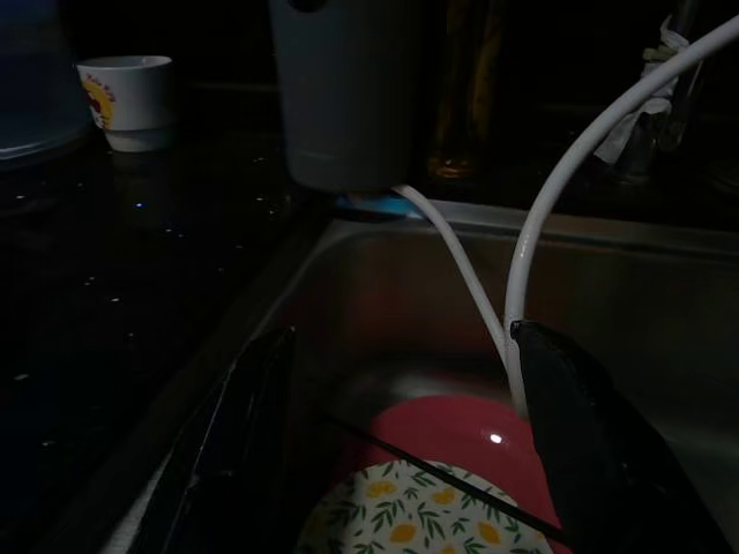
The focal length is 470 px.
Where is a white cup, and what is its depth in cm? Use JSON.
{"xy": [129, 87], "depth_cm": 43.8}
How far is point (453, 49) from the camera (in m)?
0.36
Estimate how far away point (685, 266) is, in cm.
37.0
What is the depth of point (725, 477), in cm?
40.9
